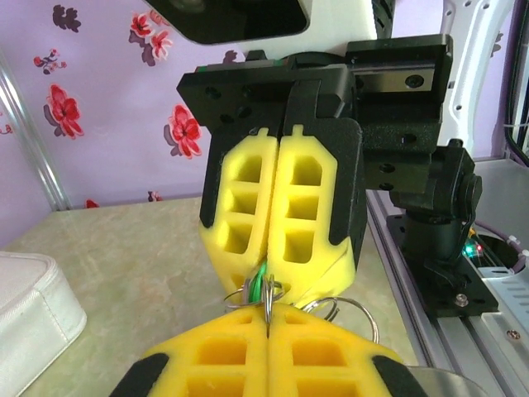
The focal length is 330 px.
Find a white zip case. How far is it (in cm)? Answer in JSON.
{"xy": [33, 314], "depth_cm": 33.5}
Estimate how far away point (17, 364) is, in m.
0.32
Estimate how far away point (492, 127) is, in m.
0.64
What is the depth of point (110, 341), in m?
0.37
